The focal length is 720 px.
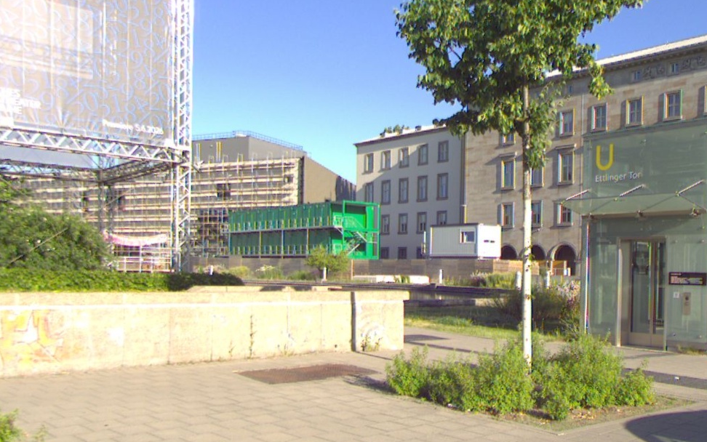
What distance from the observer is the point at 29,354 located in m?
8.48

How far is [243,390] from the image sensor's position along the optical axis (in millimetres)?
7645

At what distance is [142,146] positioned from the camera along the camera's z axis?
647 inches

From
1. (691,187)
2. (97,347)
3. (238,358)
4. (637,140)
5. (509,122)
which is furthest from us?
(637,140)

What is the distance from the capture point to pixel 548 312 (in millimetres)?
19085

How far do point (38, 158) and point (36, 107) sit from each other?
5.42m

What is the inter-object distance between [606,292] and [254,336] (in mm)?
7897

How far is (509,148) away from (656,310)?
2372 inches

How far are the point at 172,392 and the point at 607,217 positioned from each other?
10207 mm

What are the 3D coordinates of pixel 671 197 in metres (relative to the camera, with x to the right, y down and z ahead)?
(6.06, -0.44, 13.46)

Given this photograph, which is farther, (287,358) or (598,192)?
(598,192)

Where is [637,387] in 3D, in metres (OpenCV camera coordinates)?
(3.13, 1.76, 7.66)

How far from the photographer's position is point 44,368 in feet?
28.2

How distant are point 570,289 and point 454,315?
4396 mm

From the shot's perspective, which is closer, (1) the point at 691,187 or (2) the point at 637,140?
(1) the point at 691,187

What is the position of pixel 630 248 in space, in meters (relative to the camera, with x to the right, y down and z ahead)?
(5.69, 0.55, 14.49)

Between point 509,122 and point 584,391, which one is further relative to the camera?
point 509,122

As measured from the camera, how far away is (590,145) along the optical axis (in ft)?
49.5

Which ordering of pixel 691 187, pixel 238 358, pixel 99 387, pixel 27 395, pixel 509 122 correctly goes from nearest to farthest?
pixel 27 395, pixel 99 387, pixel 509 122, pixel 238 358, pixel 691 187

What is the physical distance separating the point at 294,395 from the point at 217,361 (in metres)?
2.53

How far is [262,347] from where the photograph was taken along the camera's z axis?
34.1 ft

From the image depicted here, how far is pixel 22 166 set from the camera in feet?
63.8

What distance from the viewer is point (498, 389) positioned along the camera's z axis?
7017 mm
